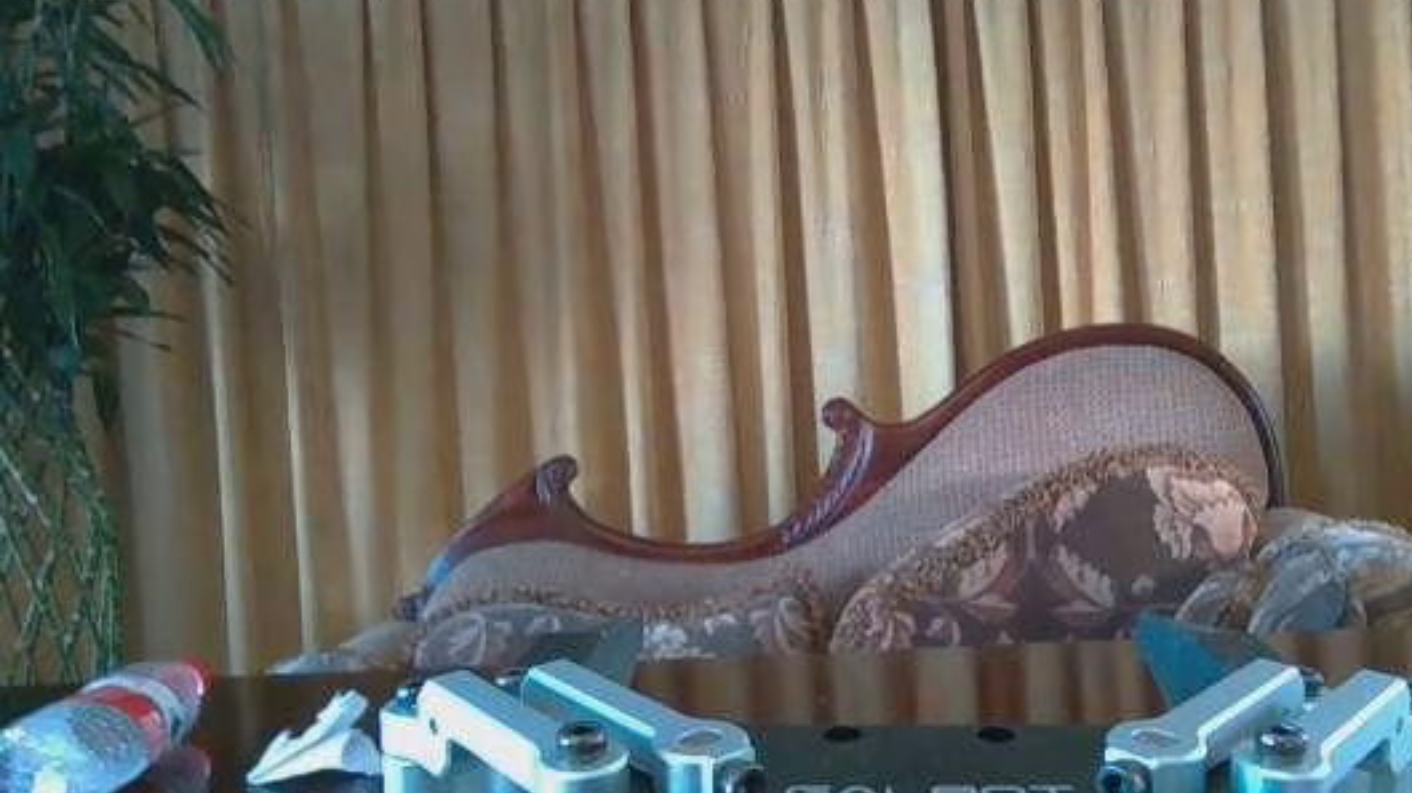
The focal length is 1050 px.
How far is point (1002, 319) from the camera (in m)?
2.548
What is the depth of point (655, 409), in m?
2.581
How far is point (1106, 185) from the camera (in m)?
2.528
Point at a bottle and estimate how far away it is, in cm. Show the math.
Pixel: (81, 740)
Opposite edges: (73, 696), (121, 789)
Size in the image = √((121 - 73)² + (789 - 696)²) = 105 px
Actual size ≈ 6.2 cm
Depth = focal length × actual size / size in the image = 1050 × 6.2 / 105 = 62.0 cm
